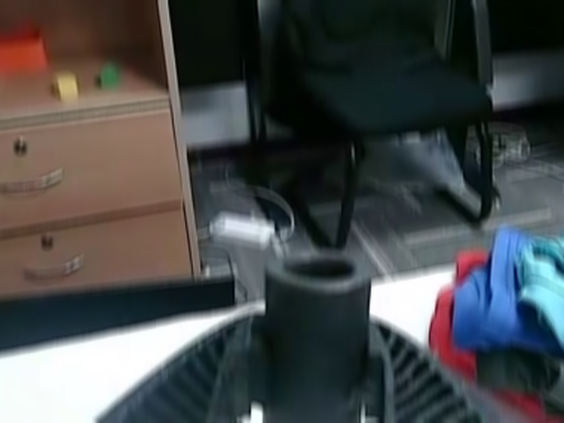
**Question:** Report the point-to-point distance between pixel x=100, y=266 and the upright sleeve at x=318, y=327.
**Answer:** About 1.27 m

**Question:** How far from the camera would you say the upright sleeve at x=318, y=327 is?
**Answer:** About 0.12 m

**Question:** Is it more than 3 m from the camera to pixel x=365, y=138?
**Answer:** No

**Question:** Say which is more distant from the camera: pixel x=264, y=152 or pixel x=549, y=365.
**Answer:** Pixel x=264, y=152

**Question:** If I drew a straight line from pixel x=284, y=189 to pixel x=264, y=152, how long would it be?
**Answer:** About 0.13 m

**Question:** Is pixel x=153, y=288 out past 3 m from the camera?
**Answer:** No

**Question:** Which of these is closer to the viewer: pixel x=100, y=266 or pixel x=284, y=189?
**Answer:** Pixel x=100, y=266

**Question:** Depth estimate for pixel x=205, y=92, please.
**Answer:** About 2.22 m

